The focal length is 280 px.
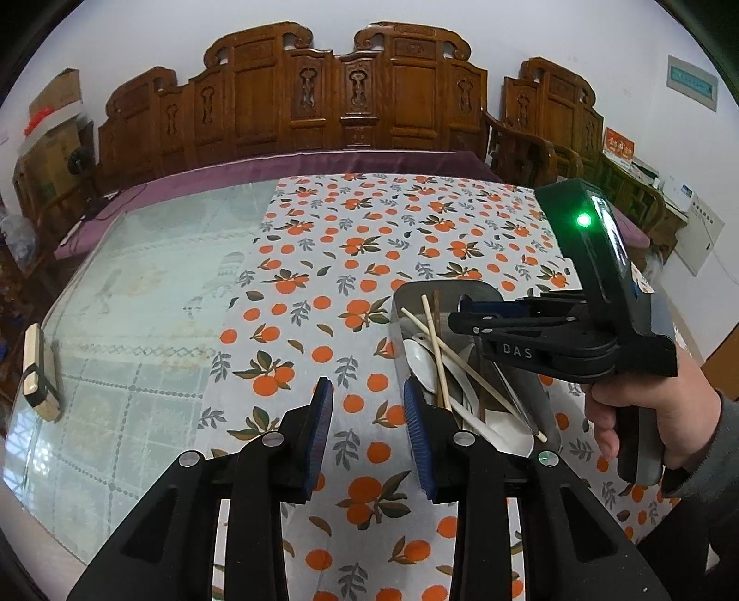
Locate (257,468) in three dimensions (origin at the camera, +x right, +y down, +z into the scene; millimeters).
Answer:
(-32, 44, 68)

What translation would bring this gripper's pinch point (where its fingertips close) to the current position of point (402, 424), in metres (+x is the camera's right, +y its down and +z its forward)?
(0.031, 0.067, 0.120)

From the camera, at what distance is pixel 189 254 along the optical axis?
16.64 inches

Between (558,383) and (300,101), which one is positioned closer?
(558,383)

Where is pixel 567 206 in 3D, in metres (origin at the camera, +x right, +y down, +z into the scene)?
(0.099, -0.054, 0.108)

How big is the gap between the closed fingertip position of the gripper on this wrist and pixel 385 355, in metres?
0.170

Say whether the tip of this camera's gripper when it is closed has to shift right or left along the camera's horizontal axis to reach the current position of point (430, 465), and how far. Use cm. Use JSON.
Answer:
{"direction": "right", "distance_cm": 1.9}

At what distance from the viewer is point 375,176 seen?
1.993 ft

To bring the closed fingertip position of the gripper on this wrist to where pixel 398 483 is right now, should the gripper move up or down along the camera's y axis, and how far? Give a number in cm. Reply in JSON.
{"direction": "down", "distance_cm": 11.1}

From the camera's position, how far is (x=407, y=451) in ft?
0.762

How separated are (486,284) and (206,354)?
332 millimetres

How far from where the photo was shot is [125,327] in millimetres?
314

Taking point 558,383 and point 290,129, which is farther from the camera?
point 290,129

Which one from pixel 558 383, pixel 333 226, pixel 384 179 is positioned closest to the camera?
pixel 558 383

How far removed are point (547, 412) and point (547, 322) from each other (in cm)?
10.9

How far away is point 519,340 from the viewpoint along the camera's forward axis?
0.141 meters

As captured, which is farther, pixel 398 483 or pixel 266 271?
pixel 266 271

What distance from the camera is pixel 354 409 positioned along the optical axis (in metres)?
0.259

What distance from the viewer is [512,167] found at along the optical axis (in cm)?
86.7

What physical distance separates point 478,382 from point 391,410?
0.086 m

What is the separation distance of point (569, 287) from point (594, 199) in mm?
355

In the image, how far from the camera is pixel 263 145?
41.61 inches

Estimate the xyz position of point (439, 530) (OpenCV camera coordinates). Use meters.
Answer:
(0.059, 0.181, 0.183)

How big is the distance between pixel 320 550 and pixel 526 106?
1678 millimetres

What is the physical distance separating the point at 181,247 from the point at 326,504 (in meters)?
0.487

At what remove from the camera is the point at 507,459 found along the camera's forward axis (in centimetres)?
7.2

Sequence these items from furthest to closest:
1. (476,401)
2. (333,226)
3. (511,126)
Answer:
(511,126), (333,226), (476,401)
